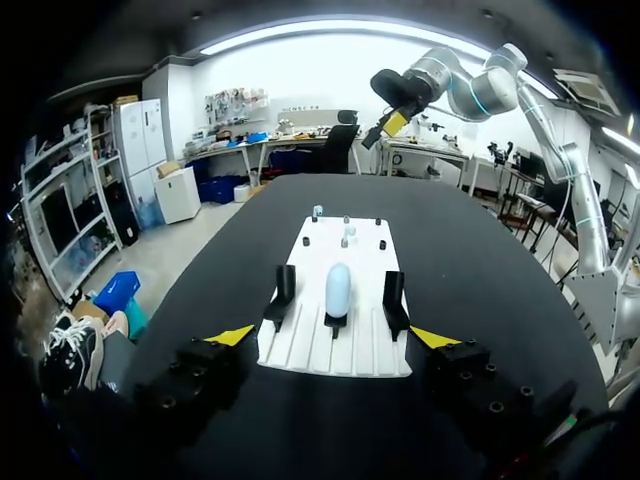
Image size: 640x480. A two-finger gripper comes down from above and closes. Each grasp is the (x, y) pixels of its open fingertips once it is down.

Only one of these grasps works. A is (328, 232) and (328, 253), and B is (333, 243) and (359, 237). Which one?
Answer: B

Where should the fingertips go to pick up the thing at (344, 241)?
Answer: [[335, 251], [357, 232]]

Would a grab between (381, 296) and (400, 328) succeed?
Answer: No

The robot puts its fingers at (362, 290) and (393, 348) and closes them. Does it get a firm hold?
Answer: No

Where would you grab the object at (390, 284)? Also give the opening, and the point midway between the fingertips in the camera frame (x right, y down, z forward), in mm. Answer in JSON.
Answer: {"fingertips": [[372, 311], [411, 311]], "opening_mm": 42, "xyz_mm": [61, 64, 212]}

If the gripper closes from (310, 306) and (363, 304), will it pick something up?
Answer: Yes

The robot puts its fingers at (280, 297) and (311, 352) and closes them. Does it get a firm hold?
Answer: No

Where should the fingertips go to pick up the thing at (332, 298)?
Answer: [[314, 302], [359, 303]]

